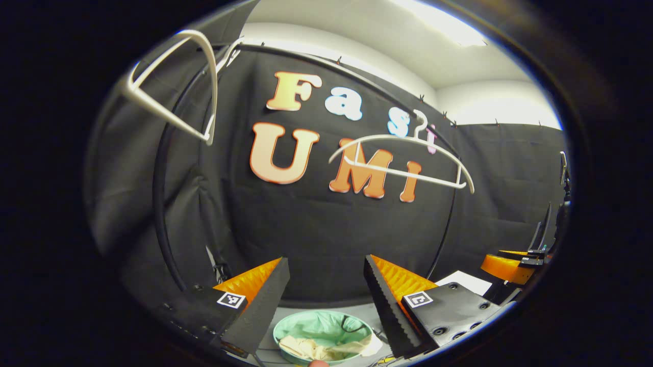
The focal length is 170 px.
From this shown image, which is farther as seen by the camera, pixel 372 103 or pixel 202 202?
pixel 372 103

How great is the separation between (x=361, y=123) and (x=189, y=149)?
87.1cm

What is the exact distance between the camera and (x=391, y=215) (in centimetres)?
88.7

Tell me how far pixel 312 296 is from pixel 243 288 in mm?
1089

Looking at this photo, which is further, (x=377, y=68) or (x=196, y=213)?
(x=377, y=68)

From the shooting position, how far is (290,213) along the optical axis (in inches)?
29.87

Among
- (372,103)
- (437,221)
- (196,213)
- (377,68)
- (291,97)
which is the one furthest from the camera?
(377,68)

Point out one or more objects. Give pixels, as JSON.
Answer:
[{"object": "laundry hamper", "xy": [326, 326]}]

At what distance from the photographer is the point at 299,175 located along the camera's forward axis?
0.743 meters

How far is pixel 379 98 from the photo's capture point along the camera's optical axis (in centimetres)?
81.7

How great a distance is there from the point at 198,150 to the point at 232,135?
0.628 feet

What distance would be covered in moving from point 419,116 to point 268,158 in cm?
62.8

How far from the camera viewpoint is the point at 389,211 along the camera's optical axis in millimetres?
882

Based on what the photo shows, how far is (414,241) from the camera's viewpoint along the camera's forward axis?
950 mm

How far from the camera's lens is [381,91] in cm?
27.0

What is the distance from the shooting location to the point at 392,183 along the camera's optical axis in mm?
871

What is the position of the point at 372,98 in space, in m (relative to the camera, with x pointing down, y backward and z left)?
(-0.585, -0.811, -0.270)

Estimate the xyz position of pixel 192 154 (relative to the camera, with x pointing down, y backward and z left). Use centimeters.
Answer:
(-15.9, -53.9, 60.6)
